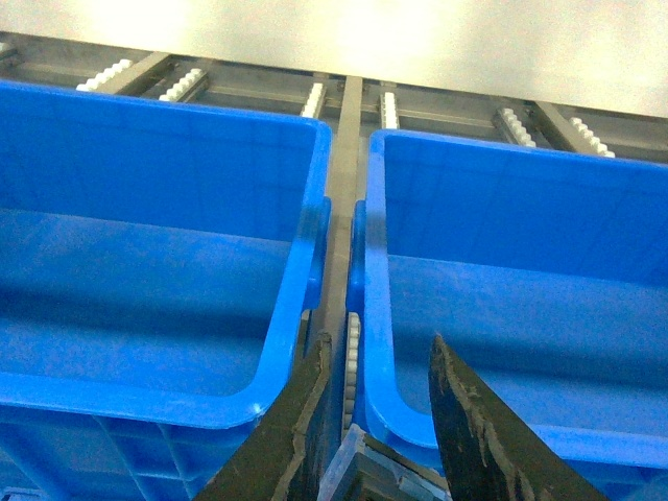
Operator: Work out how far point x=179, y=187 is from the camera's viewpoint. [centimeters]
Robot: 47.2 centimeters
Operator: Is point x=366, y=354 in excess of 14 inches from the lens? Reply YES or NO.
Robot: NO
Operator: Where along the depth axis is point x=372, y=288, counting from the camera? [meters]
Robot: 0.255 meters
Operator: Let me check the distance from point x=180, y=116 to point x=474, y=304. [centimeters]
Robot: 37.2 centimeters
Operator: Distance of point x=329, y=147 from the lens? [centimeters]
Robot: 38.2 centimeters
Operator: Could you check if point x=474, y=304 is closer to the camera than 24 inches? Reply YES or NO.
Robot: YES
